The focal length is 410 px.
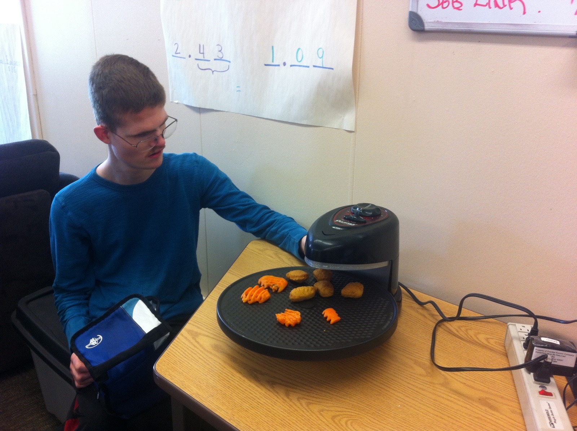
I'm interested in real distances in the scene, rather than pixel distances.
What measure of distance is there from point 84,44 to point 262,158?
34.5 inches

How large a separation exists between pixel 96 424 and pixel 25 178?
818 millimetres

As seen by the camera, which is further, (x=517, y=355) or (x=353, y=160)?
(x=353, y=160)

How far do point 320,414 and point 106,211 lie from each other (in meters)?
0.71

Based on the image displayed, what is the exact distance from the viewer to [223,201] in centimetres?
108

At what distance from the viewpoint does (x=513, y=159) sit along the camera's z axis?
74 cm

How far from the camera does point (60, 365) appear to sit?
3.39ft

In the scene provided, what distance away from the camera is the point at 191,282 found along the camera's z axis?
1147 mm

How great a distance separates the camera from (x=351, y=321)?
69 cm

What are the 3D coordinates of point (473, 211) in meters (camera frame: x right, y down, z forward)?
(0.36, -0.01, 0.81)

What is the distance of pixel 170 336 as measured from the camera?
1.03 metres

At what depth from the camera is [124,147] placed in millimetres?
906

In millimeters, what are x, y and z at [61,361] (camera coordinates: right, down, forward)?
(-574, 368, 1037)

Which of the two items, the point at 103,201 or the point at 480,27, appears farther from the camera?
the point at 103,201

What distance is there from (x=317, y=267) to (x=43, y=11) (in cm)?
159

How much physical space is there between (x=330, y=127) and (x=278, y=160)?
19 centimetres

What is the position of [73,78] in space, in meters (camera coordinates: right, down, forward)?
(-0.82, -0.52, 1.56)

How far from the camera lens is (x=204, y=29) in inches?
42.4

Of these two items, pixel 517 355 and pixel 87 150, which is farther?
pixel 87 150

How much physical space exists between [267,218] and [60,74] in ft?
3.80

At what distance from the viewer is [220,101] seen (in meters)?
1.12

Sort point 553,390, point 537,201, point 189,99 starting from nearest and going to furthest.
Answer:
point 553,390, point 537,201, point 189,99

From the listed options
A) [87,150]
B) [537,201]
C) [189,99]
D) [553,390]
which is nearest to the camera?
[553,390]
